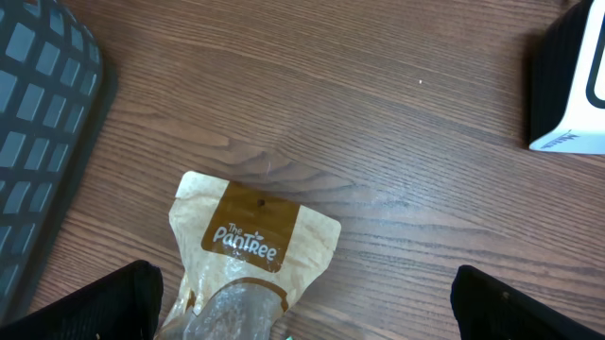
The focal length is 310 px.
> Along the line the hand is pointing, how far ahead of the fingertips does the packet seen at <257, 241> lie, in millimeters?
Approximately 130 mm.
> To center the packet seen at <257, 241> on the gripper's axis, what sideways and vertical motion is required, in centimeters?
Move 3.7 cm to the left and 9.1 cm down.
